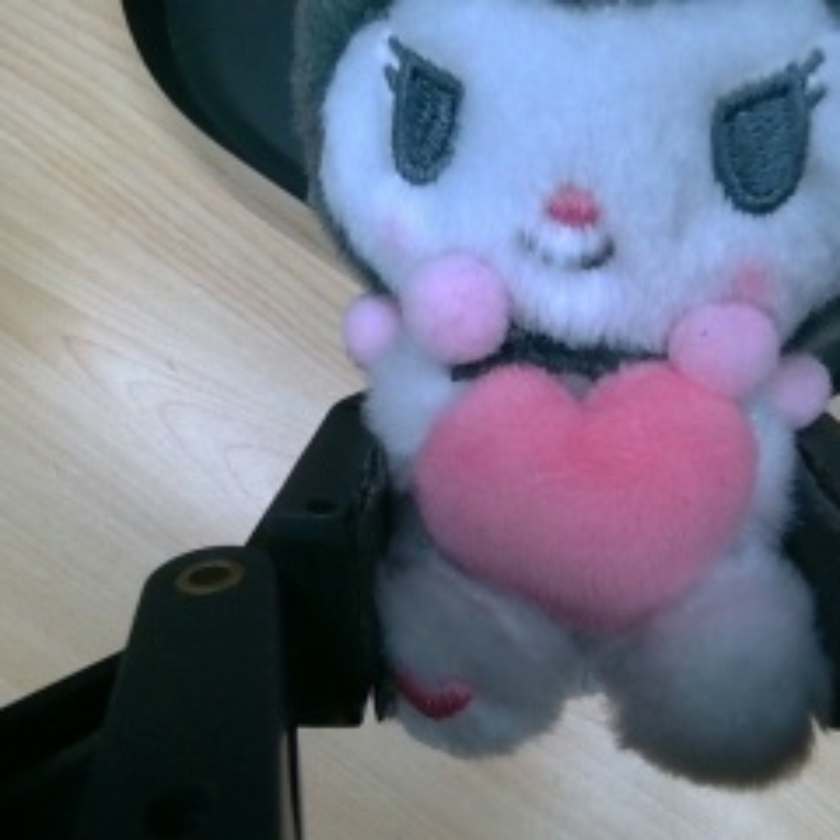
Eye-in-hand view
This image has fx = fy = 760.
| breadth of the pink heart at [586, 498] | 3.0cm |
